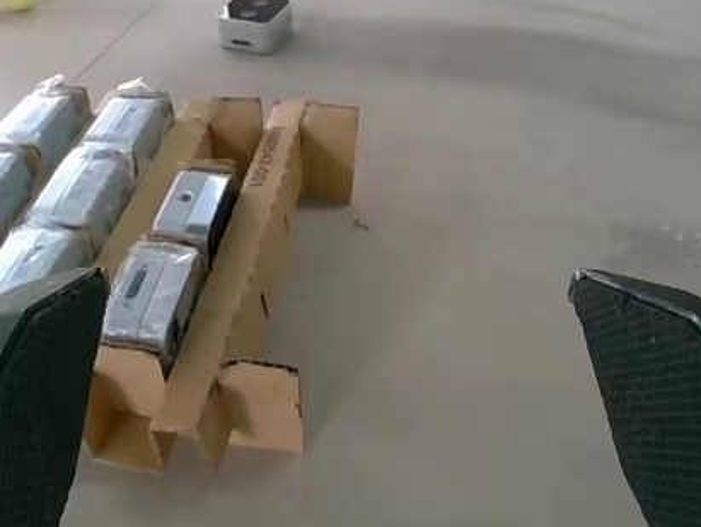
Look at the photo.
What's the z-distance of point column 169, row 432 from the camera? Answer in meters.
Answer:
about 0.192m
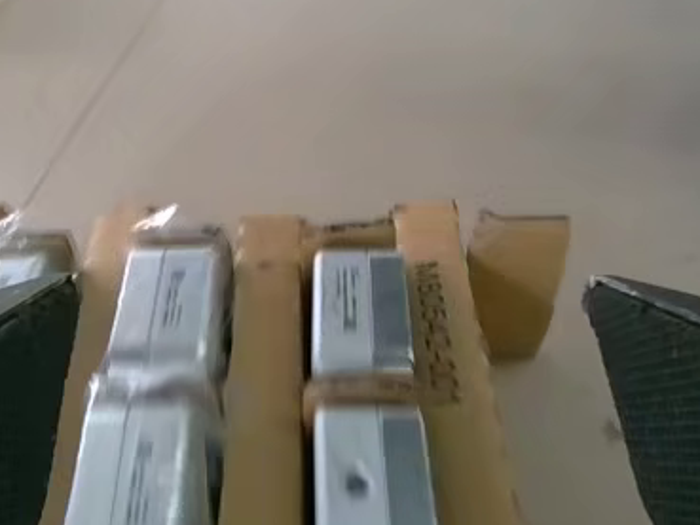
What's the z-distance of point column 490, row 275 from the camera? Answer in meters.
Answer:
about 0.190m
